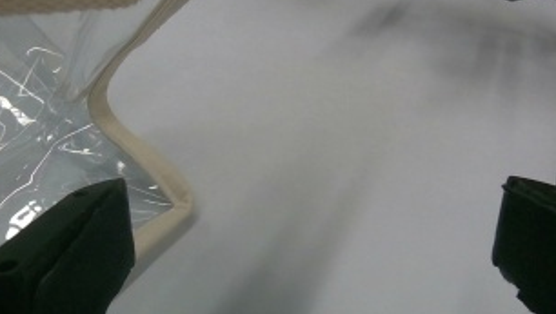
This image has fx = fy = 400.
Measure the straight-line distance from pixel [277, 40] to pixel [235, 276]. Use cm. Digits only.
20.5
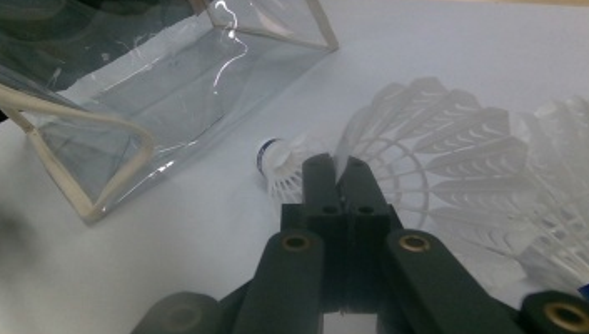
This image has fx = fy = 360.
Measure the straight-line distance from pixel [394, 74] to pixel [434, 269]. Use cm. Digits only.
23.5
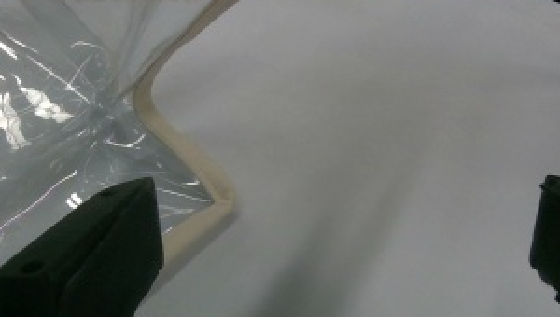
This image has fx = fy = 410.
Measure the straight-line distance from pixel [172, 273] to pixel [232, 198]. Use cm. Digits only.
4.3
